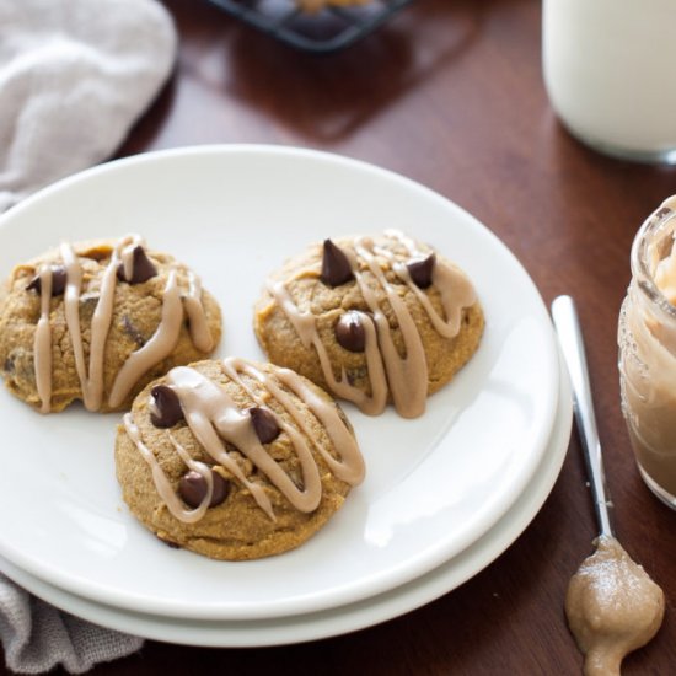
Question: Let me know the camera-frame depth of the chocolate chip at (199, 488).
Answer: around 15.4 inches

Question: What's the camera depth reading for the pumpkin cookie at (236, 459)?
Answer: around 15.7 inches

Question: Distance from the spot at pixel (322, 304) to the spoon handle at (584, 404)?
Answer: around 3.1 inches

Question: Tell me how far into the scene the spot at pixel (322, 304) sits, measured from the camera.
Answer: around 17.3 inches

